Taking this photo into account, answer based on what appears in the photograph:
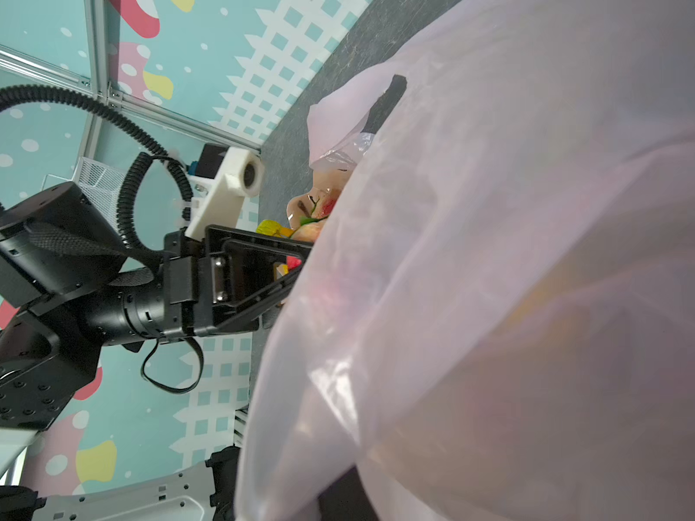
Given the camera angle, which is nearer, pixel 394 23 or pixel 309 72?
pixel 394 23

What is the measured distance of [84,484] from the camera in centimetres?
54.6

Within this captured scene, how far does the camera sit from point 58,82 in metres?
0.613

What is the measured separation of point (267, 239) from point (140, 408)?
0.680 m

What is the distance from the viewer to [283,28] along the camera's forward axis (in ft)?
1.890

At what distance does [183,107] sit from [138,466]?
829 mm

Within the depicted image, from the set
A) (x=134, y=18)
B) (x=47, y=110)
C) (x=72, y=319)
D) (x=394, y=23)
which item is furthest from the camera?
(x=47, y=110)

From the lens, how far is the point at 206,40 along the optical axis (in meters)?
0.587

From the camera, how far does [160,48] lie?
59.7 cm

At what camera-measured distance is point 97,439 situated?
0.570 metres

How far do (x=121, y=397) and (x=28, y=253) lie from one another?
0.607 metres

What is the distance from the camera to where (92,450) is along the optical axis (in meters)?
0.562

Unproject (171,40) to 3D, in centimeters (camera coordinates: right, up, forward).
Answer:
(-38.0, 44.5, 58.0)

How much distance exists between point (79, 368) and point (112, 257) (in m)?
0.081

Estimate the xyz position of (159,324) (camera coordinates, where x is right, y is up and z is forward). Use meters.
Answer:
(-0.138, -0.043, 0.203)

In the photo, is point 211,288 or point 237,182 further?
point 237,182

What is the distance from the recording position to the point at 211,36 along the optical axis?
1.902 ft

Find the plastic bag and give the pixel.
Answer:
[541, 270]
